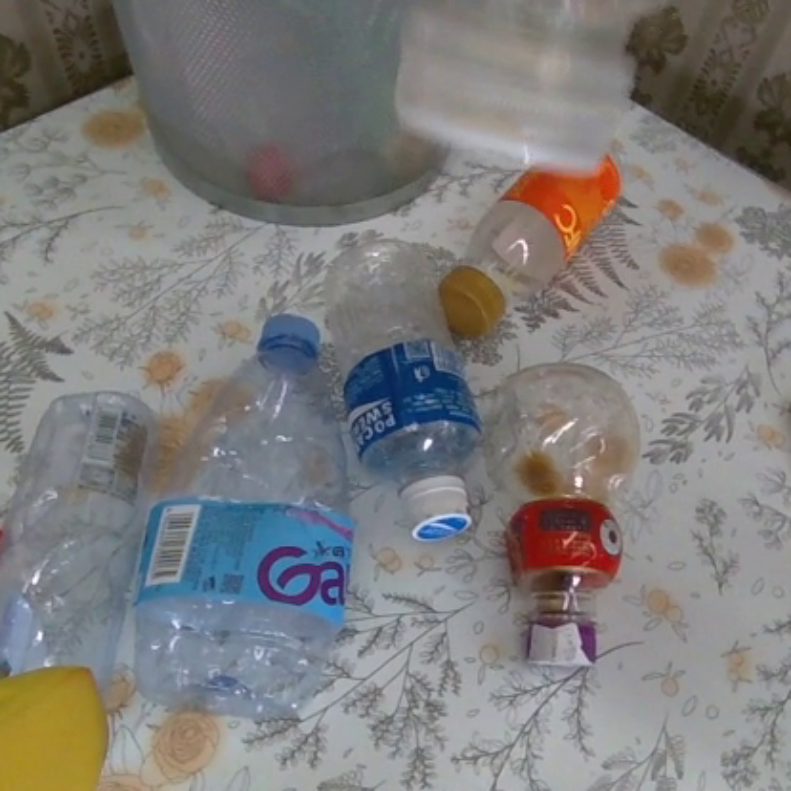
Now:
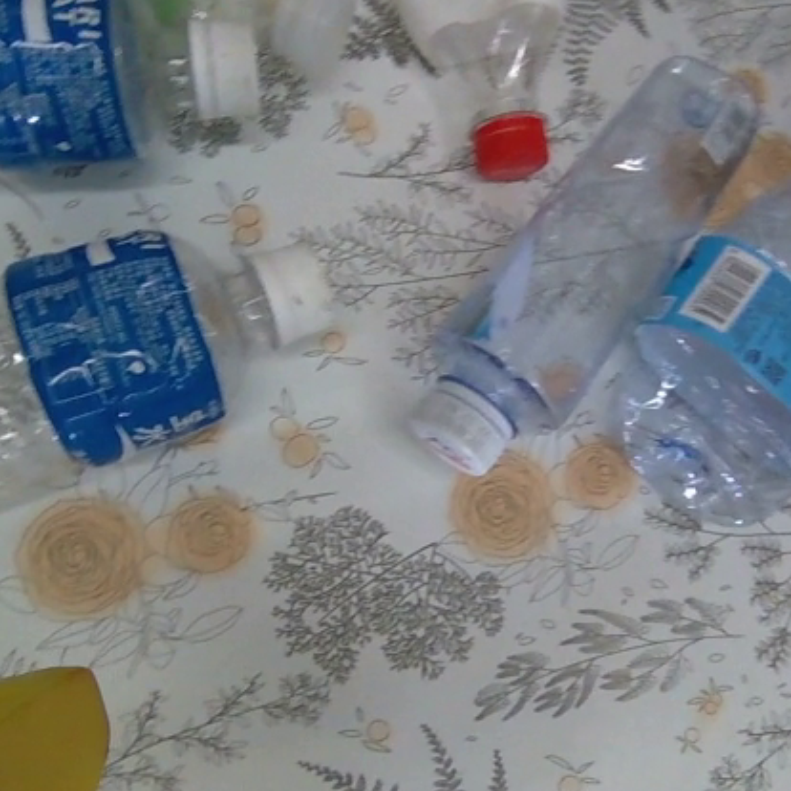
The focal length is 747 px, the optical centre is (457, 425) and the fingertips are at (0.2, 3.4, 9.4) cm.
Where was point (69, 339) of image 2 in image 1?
out of view
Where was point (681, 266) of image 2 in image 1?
[144, 541]
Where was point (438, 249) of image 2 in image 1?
out of view
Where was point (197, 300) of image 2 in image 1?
out of view
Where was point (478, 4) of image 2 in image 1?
out of view
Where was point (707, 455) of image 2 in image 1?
[256, 668]
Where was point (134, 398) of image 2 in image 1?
out of view
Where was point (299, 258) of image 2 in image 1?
out of view
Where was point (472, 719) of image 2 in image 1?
out of view
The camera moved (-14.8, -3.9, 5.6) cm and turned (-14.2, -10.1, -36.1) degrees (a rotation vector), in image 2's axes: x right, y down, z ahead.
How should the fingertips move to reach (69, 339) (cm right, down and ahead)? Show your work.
In image 1: out of view, so can't triangulate
Depth by eye ≈ 20.1 cm
Right of the camera = (x - centre x) · depth / focal length = (69 - 457) · 20.1 / 747 = -10.4 cm
Down from the camera = (y - centre y) · depth / focal length = (339 - 425) · 20.1 / 747 = -2.3 cm
Offset = (right, down, depth) - fingertips = (-10.4, -2.3, 20.1) - (0.2, 3.4, 9.4) = (-10.6, -5.7, 10.7) cm
Would the fingertips close on that exact spot? no
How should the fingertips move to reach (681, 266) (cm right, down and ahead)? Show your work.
In image 1: (144, 541)
Lens distortion: small
Corrected for the turn = (144, 541) rotated by (14.2, 10.1, 36.1) degrees = (325, 205)
Disparity in x = 325 - 681 = -356 px
Pixels from centre = 325 - 457 = -132 px
Depth = (focal length · move right - pixels from centre · move ahead) / disparity = (747 · (-14.8) - (-132) · 5.6) / (-356) = (-11055.6 - (-739.2)) / (-356) = -10316.4 / (-356) = 29.0 cm
Right of the camera = (x - centre x) · depth / focal length = (681 - 457) · 29.0 / 747 = 8.7 cm
Down from the camera = (y - centre y) · depth / focal length = (266 - 425) · 29.0 / 747 = -6.2 cm
Offset = (right, down, depth) - fingertips = (8.7, -6.2, 29.0) - (0.2, 3.4, 9.4) = (8.5, -9.6, 19.6) cm
Would the fingertips close on that exact spot? no
